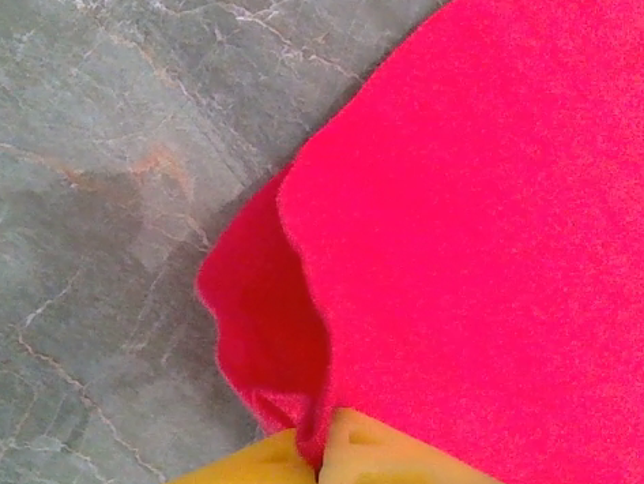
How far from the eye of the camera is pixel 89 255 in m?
0.153

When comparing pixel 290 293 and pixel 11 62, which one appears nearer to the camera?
pixel 11 62

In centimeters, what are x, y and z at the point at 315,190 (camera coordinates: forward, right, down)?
(18.1, -0.2, -1.7)

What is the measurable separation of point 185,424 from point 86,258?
6.0 cm

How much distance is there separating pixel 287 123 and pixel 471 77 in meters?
0.077

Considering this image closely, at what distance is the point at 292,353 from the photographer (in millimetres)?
171

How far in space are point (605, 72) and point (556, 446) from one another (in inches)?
6.06

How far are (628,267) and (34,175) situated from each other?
0.227 meters

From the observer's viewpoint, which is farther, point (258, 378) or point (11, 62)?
point (258, 378)

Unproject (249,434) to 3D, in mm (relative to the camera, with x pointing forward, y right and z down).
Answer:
(176, -24, 63)

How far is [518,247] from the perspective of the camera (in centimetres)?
21.0

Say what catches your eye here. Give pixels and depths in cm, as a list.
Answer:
- shirt (537, 188): 21.3 cm

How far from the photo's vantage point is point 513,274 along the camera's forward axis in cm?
20.9

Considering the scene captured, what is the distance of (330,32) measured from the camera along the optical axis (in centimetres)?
18.0

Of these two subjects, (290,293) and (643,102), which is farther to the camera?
(643,102)

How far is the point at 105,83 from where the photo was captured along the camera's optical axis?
153 millimetres

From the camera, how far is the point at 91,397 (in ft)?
0.511

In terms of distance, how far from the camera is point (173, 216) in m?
0.162
